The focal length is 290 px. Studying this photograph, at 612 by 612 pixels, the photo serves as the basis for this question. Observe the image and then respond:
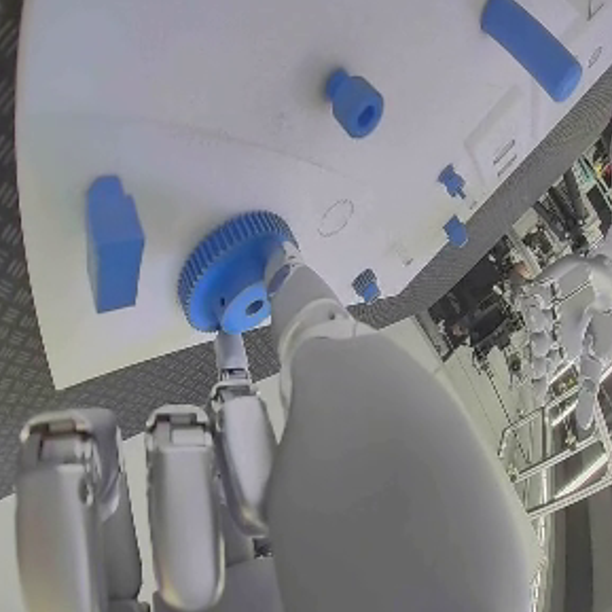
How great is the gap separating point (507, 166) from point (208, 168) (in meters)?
0.290

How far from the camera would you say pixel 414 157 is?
6.54 inches

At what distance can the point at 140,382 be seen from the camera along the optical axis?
6.97 inches

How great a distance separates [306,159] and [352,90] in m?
0.046

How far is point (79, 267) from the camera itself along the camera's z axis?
0.087 m

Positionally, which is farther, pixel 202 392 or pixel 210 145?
pixel 202 392

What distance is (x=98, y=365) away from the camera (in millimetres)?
131

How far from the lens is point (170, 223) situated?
104 millimetres

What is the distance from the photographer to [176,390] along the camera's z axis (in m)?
0.223

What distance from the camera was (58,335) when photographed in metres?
0.098

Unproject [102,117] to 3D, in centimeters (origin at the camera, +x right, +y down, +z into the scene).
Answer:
(-5.3, -4.4, 6.2)

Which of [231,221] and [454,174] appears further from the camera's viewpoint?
[454,174]

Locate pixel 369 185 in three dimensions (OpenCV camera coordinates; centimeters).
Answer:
(3.7, -5.8, 16.4)

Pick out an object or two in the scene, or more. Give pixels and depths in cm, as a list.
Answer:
- gear [234, 274]: 12.8 cm
- small blue block [115, 240]: 6.2 cm

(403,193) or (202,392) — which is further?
(202,392)

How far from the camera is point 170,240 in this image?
0.360 feet

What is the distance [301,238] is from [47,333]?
0.135m
